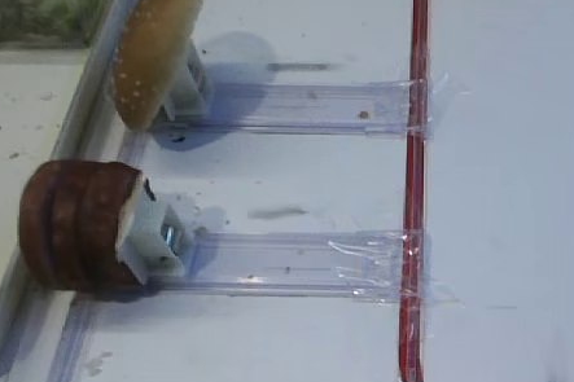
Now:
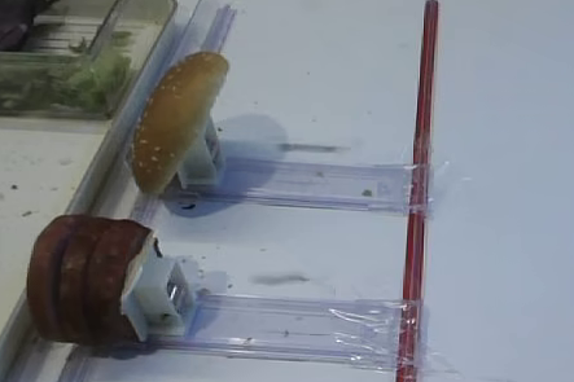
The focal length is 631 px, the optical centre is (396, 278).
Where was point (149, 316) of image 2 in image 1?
[148, 259]
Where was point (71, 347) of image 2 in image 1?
[73, 294]
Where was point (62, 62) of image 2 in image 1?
out of view
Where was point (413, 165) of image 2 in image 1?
[411, 80]
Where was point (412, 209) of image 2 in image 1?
[411, 130]
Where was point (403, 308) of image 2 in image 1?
[404, 239]
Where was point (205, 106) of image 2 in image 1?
[184, 34]
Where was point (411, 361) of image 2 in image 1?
[414, 293]
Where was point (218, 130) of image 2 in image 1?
[202, 53]
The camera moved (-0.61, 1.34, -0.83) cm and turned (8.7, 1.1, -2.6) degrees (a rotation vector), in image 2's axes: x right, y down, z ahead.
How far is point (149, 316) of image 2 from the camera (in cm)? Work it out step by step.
Same point in image 1: (148, 259)
Lens distortion: small
Without the rotation = (148, 259) rotated by (-8.7, -1.1, 2.6) degrees = (131, 344)
Disparity in y = 344 - 316 = 28 px
Pixels from centre = 344 - 278 = 66 px
Depth = (focal length * move down - pixels from centre * move ahead) / disparity = (631 * 1.34 - 66 * (-0.83)) / 28 = (845.54 - (-54.78)) / 28 = 900.32 / 28 = 32.2 cm
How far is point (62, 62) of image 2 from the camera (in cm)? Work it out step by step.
Same point in image 1: out of view, so can't triangulate
Estimated depth ~ 40.1 cm
